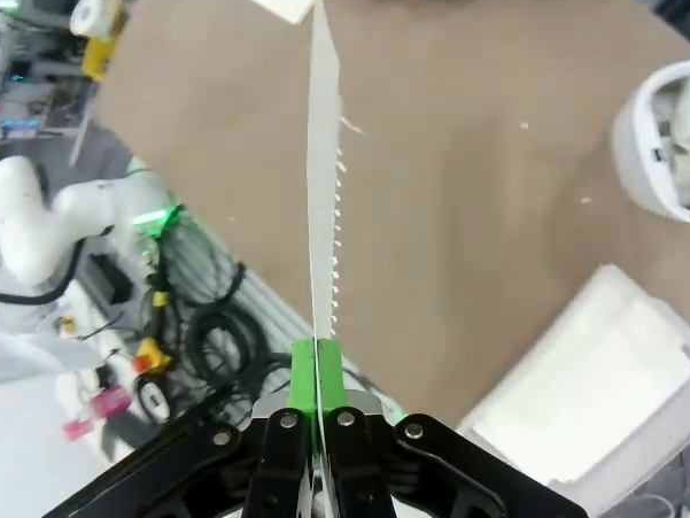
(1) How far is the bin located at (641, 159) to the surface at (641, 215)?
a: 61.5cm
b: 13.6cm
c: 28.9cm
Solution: b: 13.6cm
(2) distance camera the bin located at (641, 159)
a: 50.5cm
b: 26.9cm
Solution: b: 26.9cm
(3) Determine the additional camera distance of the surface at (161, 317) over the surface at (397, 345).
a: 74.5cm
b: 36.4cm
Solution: b: 36.4cm
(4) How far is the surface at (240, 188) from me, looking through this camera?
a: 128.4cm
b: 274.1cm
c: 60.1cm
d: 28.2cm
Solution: c: 60.1cm
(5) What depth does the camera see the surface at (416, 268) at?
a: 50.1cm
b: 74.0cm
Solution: a: 50.1cm
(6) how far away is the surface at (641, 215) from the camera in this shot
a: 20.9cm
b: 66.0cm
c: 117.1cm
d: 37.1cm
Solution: d: 37.1cm
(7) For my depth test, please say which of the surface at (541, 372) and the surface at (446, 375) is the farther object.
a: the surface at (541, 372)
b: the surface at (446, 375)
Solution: b: the surface at (446, 375)
